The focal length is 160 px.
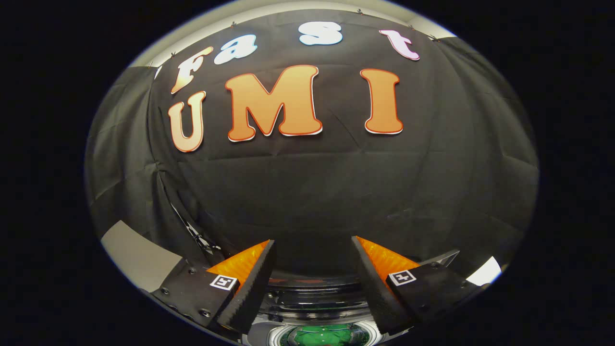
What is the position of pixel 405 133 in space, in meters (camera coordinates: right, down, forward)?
(0.385, -0.216, 0.534)

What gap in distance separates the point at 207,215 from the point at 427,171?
3.952ft

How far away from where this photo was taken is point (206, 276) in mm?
62

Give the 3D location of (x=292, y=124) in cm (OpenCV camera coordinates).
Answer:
(-6.9, -23.5, 55.5)

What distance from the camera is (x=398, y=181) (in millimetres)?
605

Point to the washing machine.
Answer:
(317,293)

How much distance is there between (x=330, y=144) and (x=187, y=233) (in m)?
1.051

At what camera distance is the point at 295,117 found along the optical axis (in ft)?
1.785

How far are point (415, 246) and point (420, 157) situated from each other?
64.5 centimetres

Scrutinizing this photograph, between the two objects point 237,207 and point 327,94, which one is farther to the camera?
point 237,207

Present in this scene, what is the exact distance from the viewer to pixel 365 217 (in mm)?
672

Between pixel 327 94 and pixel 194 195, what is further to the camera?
pixel 194 195

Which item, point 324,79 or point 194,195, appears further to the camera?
point 194,195

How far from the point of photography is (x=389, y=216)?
66.6 centimetres

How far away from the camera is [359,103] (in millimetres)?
510

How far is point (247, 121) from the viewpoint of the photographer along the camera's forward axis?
557 mm

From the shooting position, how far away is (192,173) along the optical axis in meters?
0.675

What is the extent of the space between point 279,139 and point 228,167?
284 mm
